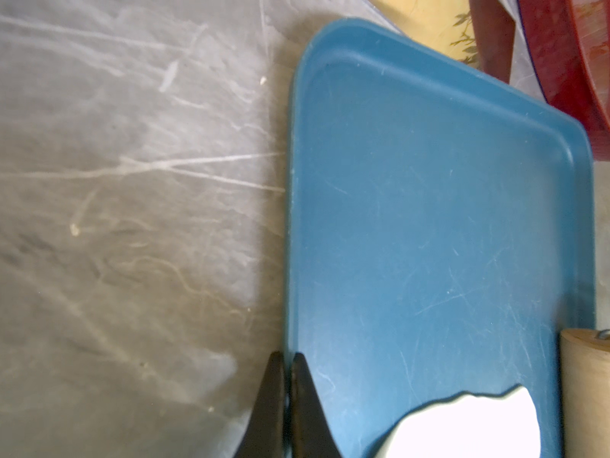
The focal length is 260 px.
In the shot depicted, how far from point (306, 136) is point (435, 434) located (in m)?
0.15

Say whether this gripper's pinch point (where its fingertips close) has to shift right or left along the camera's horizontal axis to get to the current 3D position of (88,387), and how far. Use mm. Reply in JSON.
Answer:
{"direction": "left", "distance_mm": 54}

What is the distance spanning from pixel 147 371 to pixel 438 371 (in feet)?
0.44

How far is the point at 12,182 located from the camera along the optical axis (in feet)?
0.20

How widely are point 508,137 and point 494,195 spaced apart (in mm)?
41

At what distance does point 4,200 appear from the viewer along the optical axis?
2.34 inches

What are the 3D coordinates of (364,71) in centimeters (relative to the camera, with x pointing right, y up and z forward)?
(2.7, 6.8, 11.8)

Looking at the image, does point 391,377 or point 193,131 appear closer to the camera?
point 193,131

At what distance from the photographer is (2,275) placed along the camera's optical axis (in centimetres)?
5.9

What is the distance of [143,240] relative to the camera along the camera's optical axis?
0.250 ft

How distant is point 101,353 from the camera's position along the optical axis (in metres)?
0.07

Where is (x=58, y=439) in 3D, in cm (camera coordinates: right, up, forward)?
(-6.8, -5.4, 6.6)

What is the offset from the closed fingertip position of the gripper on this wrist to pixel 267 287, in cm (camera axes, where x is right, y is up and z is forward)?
(-0.6, 2.7, 0.0)

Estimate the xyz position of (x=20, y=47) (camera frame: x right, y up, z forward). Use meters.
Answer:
(-0.077, 0.046, 0.061)

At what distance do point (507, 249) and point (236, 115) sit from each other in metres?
0.18

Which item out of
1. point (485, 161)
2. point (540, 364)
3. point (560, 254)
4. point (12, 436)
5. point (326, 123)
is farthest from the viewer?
point (560, 254)

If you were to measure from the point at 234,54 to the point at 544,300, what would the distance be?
0.24m

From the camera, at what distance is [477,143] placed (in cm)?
16.0

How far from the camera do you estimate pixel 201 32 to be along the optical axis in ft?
0.28

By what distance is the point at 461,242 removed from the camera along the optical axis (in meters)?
0.15

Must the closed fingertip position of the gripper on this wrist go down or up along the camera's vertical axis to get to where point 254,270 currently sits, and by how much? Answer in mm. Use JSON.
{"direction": "up", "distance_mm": 33}

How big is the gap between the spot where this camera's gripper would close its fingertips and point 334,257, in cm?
4.4

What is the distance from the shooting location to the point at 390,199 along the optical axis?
12.5cm

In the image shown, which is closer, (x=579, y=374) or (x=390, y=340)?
(x=390, y=340)

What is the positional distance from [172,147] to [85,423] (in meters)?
0.08

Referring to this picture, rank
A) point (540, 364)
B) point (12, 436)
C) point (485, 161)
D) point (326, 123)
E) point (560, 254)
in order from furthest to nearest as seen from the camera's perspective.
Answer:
point (560, 254)
point (540, 364)
point (485, 161)
point (326, 123)
point (12, 436)

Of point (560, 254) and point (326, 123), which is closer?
point (326, 123)
